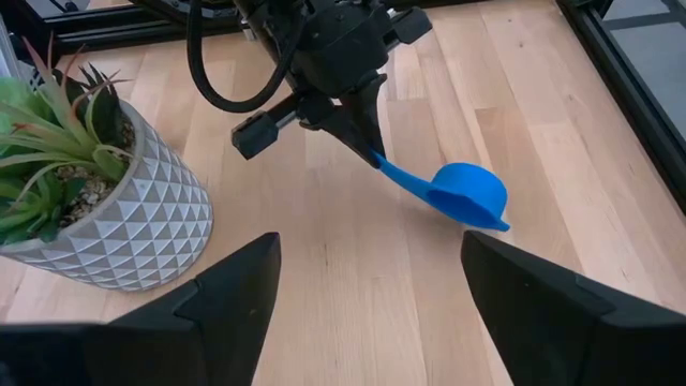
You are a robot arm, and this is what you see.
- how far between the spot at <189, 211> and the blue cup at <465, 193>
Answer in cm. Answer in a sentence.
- The 3D distance between the spot at <189, 211> and the blue cup at <465, 193> comes to 22.7 cm.
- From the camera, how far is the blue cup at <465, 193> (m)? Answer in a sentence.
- In this image, the depth of the blue cup at <465, 193> is roughly 0.264 m.
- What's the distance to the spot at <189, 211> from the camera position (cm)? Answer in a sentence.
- The range from the camera to the spot at <189, 211> is 29.4 cm.
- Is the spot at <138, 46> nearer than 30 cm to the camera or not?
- No
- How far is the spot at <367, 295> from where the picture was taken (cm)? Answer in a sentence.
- The z-distance from the camera to the spot at <367, 295> is 29.1 cm.
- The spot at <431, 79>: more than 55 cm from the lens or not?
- No
